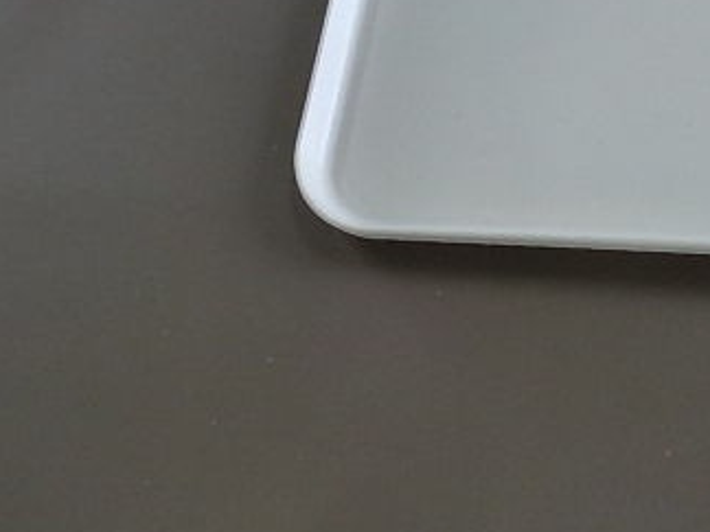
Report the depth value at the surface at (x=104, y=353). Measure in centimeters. 38.1 centimeters
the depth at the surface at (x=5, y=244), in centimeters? 41.8 centimeters
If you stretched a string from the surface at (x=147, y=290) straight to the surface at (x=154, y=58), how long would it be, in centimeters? 10.5 centimeters
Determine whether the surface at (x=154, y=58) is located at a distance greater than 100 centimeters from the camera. no
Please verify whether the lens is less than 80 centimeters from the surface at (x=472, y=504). yes
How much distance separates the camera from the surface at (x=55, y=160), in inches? 16.7 inches
